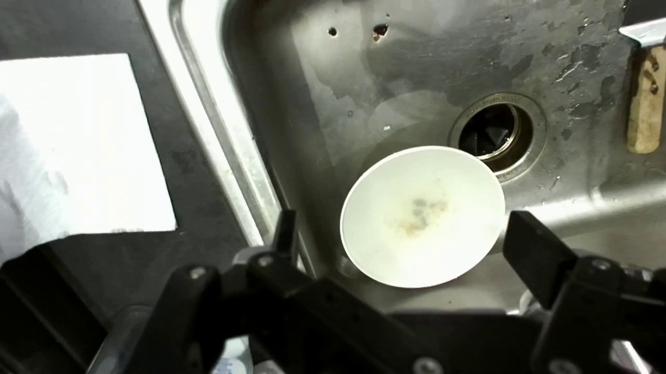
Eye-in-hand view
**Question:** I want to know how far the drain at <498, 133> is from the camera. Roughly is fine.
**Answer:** 49 centimetres

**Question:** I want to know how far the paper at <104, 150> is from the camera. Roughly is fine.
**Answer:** 30 centimetres

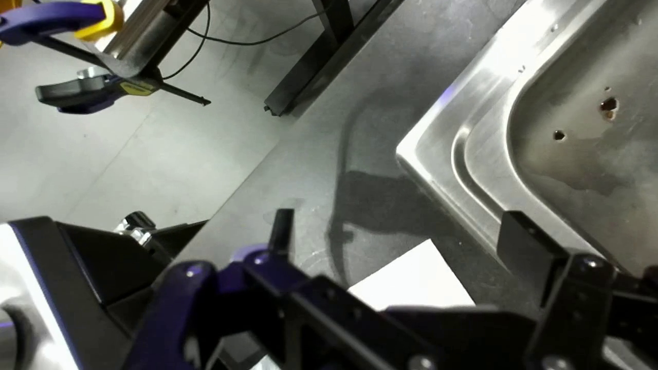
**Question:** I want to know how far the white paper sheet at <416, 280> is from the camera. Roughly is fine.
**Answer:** 24 centimetres

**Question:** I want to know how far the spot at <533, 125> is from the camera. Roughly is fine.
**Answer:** 34 centimetres

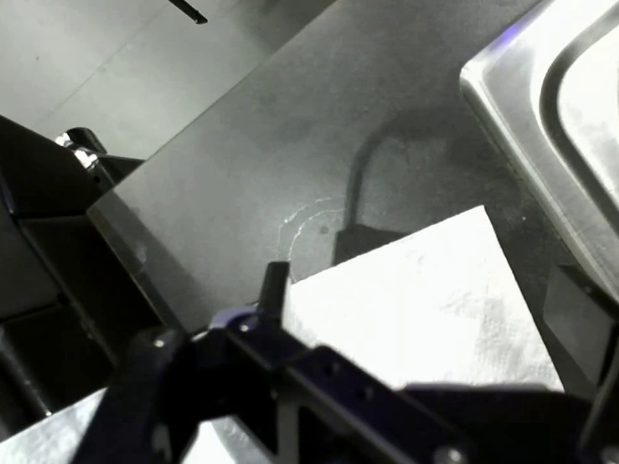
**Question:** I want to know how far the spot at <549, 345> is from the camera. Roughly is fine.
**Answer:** 21 centimetres

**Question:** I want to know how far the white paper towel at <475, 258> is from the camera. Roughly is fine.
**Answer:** 21 centimetres

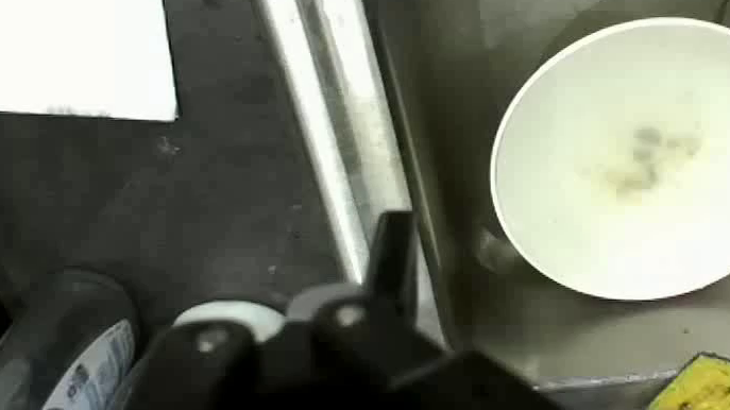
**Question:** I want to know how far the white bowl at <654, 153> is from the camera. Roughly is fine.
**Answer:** 45 centimetres

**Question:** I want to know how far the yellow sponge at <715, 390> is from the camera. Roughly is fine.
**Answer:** 39 centimetres

